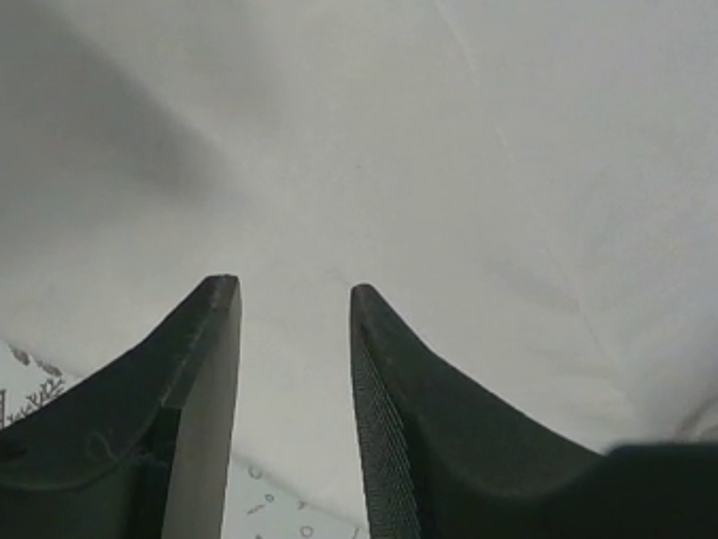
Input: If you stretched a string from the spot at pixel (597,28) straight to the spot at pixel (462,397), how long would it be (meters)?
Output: About 0.156 metres
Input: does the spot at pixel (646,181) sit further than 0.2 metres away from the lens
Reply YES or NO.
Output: YES
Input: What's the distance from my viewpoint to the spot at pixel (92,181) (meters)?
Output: About 0.161 metres
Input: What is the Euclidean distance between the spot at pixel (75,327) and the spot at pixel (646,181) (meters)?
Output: About 0.189 metres
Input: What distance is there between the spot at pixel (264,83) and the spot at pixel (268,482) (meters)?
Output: About 0.141 metres
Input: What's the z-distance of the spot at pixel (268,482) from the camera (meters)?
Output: About 0.265 metres
